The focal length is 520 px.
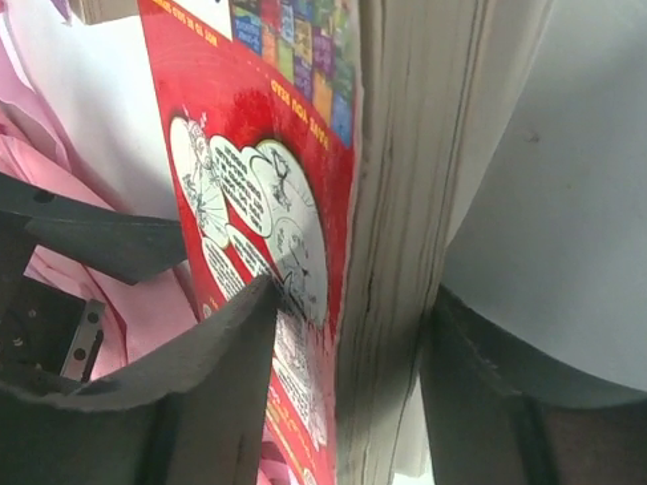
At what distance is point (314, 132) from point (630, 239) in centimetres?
6.3

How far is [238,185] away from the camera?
139 mm

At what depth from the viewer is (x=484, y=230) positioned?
0.120 metres

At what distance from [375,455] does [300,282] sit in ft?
0.184

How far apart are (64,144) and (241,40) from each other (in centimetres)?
28.5

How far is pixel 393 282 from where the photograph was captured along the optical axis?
0.345 feet

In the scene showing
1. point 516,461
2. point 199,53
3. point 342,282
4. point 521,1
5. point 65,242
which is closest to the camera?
point 516,461

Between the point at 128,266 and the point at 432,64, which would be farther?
the point at 128,266

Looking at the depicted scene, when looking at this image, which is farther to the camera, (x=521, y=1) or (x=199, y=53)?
(x=199, y=53)

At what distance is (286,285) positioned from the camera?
0.439 ft

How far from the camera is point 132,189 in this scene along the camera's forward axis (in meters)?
0.290

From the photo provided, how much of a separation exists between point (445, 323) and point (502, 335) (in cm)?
1.3

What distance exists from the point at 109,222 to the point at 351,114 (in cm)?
18.4

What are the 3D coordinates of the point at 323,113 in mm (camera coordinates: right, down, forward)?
(0, -22, 88)

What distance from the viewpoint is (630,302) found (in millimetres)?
101

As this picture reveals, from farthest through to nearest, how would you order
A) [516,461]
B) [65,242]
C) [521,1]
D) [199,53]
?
[65,242]
[199,53]
[521,1]
[516,461]

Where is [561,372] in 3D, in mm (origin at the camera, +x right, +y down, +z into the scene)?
(36, 20, 77)

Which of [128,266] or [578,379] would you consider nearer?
[578,379]

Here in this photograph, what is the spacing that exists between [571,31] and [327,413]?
10.3 centimetres

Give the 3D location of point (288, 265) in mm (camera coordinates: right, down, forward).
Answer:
(-8, 5, 127)

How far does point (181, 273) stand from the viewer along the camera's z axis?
0.281 metres

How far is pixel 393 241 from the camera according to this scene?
98 mm

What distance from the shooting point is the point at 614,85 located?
0.278ft
